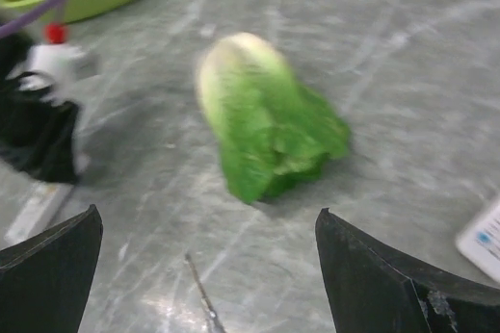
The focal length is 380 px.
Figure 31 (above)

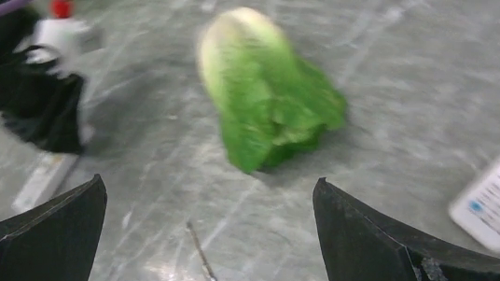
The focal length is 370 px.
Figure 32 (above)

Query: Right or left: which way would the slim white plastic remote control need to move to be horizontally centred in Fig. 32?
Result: left
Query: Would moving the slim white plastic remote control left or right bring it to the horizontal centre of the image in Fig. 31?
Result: left
